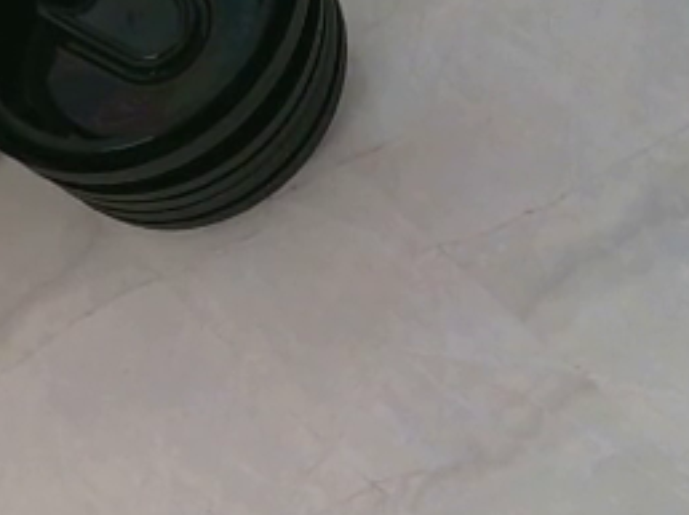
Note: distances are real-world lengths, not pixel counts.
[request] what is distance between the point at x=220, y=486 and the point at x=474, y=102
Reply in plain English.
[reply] Looks like 12.1 centimeters.
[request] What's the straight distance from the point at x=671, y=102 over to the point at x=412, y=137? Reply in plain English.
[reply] About 6.2 centimeters.
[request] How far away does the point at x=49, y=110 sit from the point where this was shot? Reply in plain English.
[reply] That's 25.4 centimeters.
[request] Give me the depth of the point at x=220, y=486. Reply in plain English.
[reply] Estimated at 27.1 centimeters.
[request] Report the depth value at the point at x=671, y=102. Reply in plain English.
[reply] It's roughly 28.2 centimeters from the lens.
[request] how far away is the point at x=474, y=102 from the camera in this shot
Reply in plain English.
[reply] 29.1 centimeters, roughly.
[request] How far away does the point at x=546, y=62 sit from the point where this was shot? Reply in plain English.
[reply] Looks like 29.1 centimeters.
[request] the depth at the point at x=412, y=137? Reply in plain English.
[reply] I'd estimate 29.1 centimeters.
